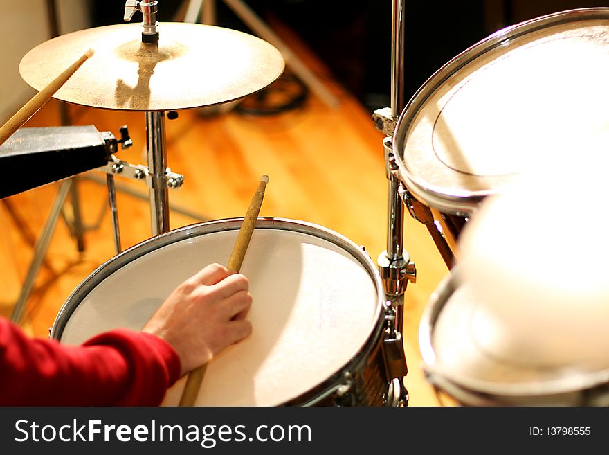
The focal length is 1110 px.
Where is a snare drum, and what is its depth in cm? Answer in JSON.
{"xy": [284, 312], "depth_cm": 116.7}
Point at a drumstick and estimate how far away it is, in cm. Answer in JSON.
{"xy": [233, 266], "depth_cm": 117.8}
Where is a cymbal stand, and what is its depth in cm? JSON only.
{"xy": [152, 127], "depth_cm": 147.8}
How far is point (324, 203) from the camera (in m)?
2.20
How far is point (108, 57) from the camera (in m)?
1.38
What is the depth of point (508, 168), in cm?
111.7
